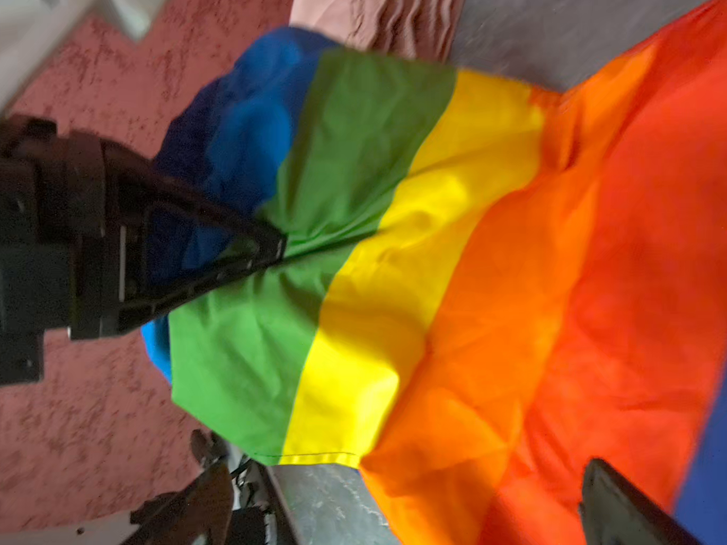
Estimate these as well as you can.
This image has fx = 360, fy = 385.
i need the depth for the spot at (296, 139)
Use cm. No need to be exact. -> around 17 cm
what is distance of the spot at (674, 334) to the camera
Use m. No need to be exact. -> around 0.15 m
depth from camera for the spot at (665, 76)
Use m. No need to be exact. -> around 0.16 m
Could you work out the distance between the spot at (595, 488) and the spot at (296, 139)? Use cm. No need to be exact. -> around 17 cm
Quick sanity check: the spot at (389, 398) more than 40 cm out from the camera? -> nope
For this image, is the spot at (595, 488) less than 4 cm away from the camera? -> nope
